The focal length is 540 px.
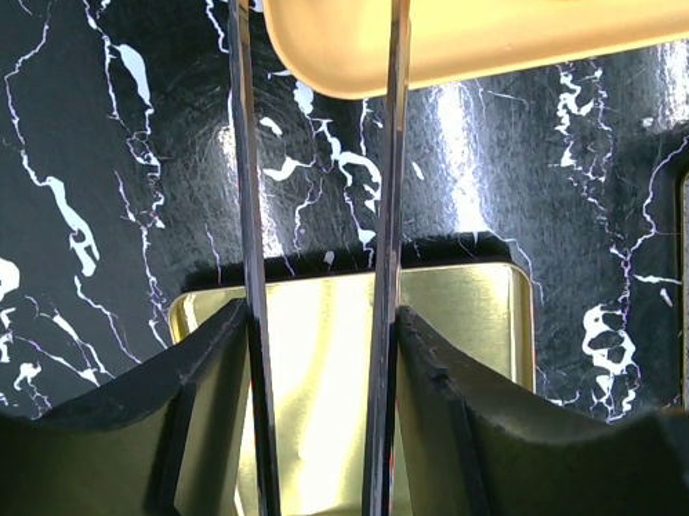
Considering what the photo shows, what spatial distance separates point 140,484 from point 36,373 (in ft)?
0.90

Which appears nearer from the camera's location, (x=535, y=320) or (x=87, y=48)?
(x=87, y=48)

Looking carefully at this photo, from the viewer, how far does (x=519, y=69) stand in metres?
0.22

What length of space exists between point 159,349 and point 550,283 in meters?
0.20

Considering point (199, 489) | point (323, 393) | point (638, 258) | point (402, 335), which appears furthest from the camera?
point (323, 393)

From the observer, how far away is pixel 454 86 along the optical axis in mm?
233

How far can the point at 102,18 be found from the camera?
0.735ft

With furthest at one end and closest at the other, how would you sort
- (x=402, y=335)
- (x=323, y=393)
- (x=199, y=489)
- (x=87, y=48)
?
(x=323, y=393) → (x=87, y=48) → (x=402, y=335) → (x=199, y=489)

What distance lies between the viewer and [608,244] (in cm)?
25.8

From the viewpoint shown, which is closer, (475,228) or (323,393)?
(475,228)

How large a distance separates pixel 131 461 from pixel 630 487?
0.157 ft

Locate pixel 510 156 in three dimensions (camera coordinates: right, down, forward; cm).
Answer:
(7.5, -4.6, 24.3)

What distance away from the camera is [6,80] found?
0.768 feet

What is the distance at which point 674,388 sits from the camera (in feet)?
0.94

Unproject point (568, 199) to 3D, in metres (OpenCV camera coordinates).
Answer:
(0.103, -0.027, 0.250)

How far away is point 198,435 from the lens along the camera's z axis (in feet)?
0.28

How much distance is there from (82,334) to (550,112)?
25.6 cm

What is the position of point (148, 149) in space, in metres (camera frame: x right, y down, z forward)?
(-0.091, -0.050, 0.245)

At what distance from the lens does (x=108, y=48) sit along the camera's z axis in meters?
0.23

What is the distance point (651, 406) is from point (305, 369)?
0.19m

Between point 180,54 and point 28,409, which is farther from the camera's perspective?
point 28,409

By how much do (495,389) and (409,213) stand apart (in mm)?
171

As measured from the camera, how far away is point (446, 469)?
8.6 cm
